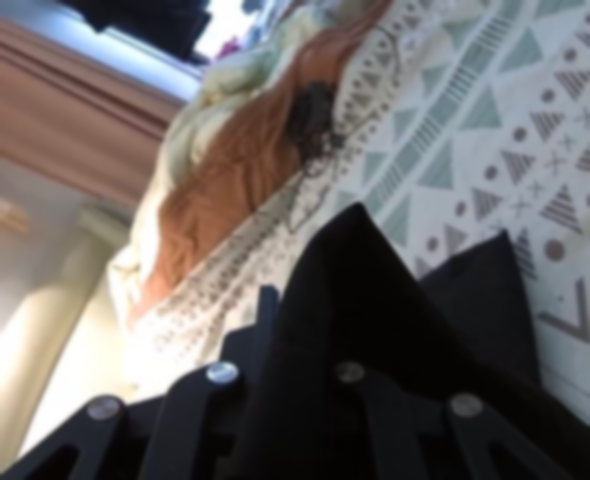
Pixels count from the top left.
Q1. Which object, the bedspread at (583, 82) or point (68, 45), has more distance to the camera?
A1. Point (68, 45).

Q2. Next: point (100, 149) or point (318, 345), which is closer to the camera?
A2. Point (318, 345).

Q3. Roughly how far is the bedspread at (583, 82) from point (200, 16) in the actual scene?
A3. 201.1 centimeters.

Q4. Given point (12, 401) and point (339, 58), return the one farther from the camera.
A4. Point (12, 401).

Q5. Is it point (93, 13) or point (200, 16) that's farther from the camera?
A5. Point (200, 16).

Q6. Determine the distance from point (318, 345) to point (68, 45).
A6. 187.7 centimeters.

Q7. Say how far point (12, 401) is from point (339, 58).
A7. 151.7 centimeters.

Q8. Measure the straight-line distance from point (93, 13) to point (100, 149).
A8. 74.4 centimeters.

